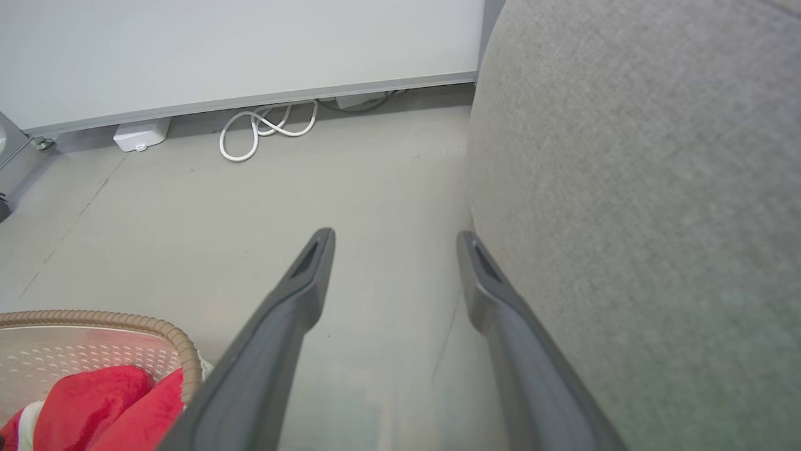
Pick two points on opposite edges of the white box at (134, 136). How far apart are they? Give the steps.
True size ≈ 10.2 cm
Edges: (114, 140), (167, 132)
Size in the image = √((167 - 114)² + (140 - 132)²) = 54 px
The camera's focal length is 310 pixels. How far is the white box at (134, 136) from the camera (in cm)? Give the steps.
Depth = focal length · true size / size in the image = 310 · 10.2 / 54 = 58.6 cm
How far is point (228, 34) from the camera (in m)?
0.479
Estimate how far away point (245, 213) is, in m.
0.494
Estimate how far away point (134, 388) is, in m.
0.279
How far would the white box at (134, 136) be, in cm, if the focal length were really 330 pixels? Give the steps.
Depth = focal length · true size / size in the image = 330 · 10.2 / 54 = 62.3 cm
